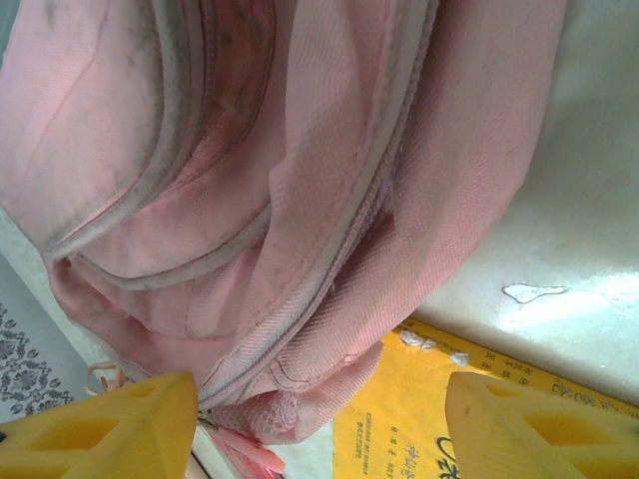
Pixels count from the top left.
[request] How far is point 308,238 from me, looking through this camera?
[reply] 0.089 m
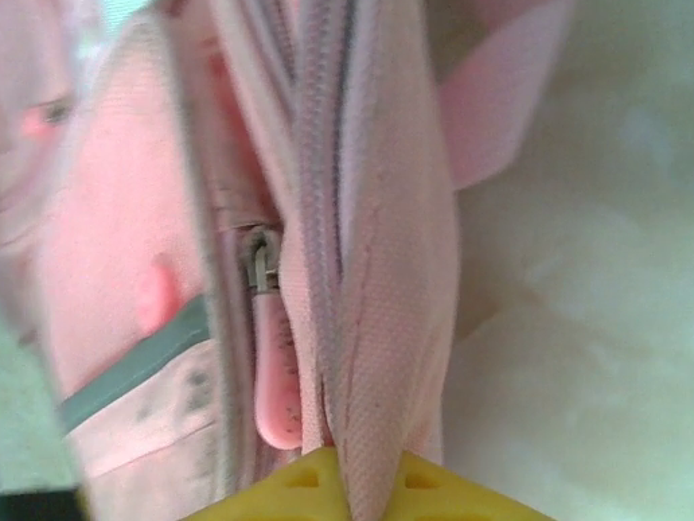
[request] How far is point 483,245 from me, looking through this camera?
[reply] 0.167 m
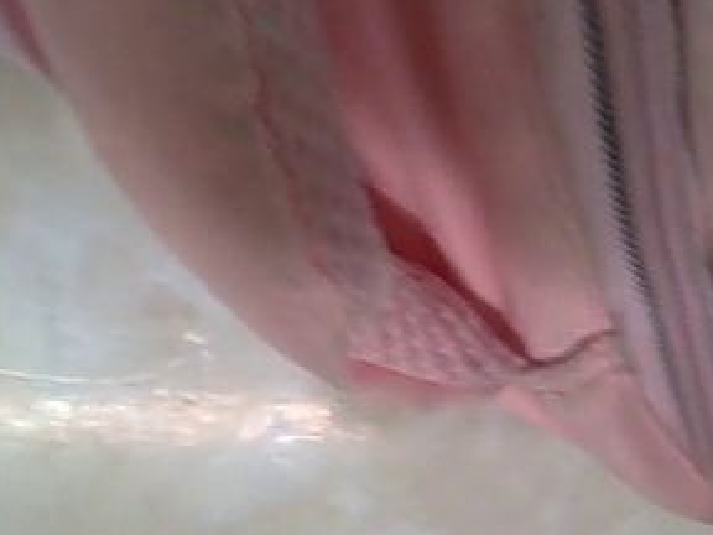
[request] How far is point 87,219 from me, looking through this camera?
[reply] 0.153 m
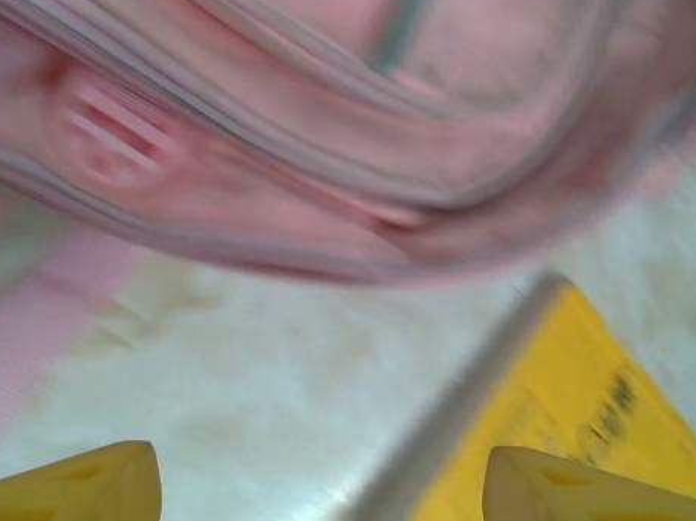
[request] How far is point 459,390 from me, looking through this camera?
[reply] 0.256 m
